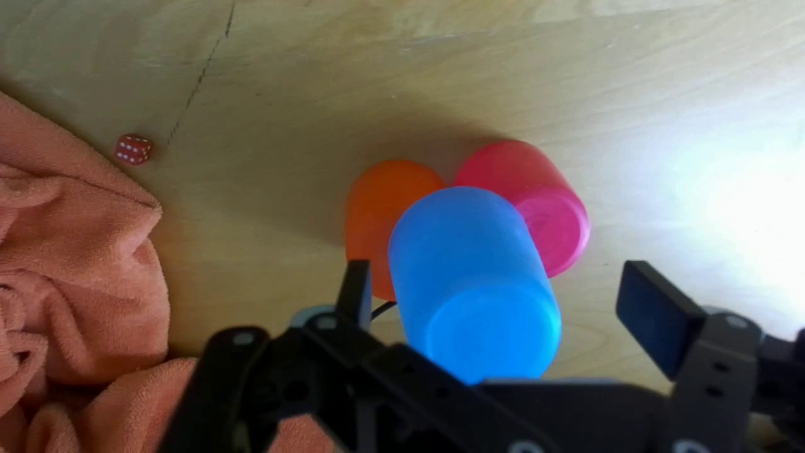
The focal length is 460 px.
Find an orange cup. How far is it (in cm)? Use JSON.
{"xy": [377, 207], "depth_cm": 25.2}
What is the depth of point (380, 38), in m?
0.289
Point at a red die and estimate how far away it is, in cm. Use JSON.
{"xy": [133, 149], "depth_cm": 29.5}
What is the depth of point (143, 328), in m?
0.330
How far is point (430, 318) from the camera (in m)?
0.166
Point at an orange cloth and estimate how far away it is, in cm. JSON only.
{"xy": [82, 251], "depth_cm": 28.9}
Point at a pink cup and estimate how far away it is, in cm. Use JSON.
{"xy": [556, 217], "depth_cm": 24.0}
